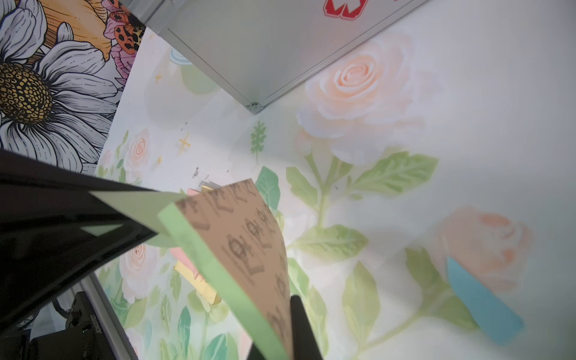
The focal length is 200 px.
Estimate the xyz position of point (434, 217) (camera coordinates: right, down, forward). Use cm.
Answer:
(10.5, 1.9, 13.9)

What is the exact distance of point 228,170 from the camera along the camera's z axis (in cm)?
24.8

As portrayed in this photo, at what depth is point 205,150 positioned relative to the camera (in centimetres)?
27.9

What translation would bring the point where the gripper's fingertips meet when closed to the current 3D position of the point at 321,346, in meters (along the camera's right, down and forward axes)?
(0.030, 0.067, 0.065)

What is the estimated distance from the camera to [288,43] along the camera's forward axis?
6.83 inches

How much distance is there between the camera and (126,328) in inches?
11.80

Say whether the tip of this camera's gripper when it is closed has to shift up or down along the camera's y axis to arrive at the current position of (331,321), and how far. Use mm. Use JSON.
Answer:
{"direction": "down", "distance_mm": 48}

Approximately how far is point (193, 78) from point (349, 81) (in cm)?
26.0

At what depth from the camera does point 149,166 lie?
34.9 cm

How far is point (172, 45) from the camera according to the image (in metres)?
0.154

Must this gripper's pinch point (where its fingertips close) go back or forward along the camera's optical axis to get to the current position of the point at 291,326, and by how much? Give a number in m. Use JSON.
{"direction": "back", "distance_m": 0.023}

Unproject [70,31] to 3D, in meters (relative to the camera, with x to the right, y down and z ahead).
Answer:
(-0.457, -0.314, 0.434)

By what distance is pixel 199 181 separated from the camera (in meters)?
0.273

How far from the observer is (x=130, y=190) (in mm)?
88

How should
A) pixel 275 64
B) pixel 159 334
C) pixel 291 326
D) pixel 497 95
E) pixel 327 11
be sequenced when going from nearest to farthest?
pixel 291 326
pixel 497 95
pixel 327 11
pixel 275 64
pixel 159 334

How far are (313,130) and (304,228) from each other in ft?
0.292

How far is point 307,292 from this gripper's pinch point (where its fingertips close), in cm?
8.7

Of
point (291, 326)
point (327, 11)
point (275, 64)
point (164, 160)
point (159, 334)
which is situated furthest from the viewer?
point (164, 160)

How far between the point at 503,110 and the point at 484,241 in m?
0.080

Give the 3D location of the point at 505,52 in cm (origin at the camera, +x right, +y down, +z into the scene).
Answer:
(15.0, -8.6, 13.6)

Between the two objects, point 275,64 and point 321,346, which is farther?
point 275,64

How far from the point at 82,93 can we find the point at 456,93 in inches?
27.79

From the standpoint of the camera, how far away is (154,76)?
0.405m

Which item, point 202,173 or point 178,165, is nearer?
point 202,173

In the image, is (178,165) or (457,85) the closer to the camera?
(457,85)

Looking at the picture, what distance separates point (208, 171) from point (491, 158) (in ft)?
0.891

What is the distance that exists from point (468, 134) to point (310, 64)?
0.141m
